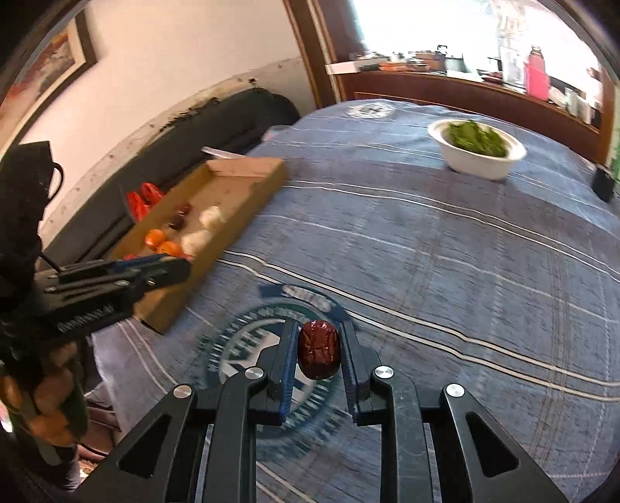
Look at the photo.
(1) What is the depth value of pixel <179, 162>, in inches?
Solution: Around 38.1 in.
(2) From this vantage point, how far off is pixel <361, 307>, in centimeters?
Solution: Around 19.3 cm.
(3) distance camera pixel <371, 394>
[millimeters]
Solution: Around 73 mm.
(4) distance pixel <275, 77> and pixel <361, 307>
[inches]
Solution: Around 64.4 in.
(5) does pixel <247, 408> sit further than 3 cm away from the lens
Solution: Yes.
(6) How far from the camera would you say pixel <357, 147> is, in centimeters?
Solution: Around 38.9 cm.
